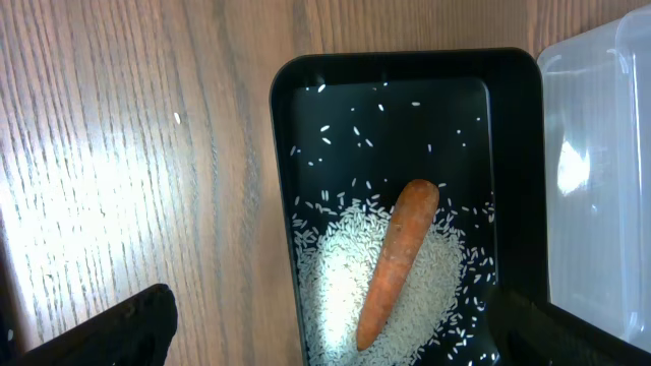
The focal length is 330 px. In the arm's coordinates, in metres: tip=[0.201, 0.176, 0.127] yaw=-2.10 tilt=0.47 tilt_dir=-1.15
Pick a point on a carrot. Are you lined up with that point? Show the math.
Carrot: at (399, 258)
Spot straight below the gripper: (269, 216)
Gap right in the image ≈ 0.085 m
Gap up in the image ≈ -0.028 m
Image right, in the arm's axes = (cos(yaw), sin(yaw)) = (cos(-2.10), sin(-2.10)) = (-0.505, -0.863)
Image up, in the arm's axes = (-sin(yaw), cos(yaw)) = (0.863, -0.505)
Move = gap right × image right + gap up × image up = 0.085 × (-0.505, -0.863) + (-0.028) × (0.863, -0.505) = (-0.067, -0.059) m
Target = tip + move = (0.201, 0.176) + (-0.067, -0.059) = (0.134, 0.117) m
Distance to move = √((-0.067)² + (-0.059)²) = 0.089 m
Lined up (within 0.02 m)? 0.089 ≥ 0.02, so no
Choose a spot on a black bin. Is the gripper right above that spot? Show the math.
Black bin: at (407, 75)
Spot straight below the gripper: (269, 216)
Gap right in the image ≈ 0.097 m
Gap up in the image ≈ 0.100 m
Image right, in the arm's axes = (cos(yaw), sin(yaw)) = (cos(-2.10), sin(-2.10)) = (-0.505, -0.863)
Image up, in the arm's axes = (-sin(yaw), cos(yaw)) = (0.863, -0.505)
Move = gap right × image right + gap up × image up = 0.097 × (-0.505, -0.863) + 0.100 × (0.863, -0.505) = (0.037, -0.134) m
Target = tip + move = (0.201, 0.176) + (0.037, -0.134) = (0.238, 0.042) m
Distance to move = √(0.037² + (-0.134)²) = 0.139 m
Lined up (within 0.02 m)? 0.139 ≥ 0.02, so no
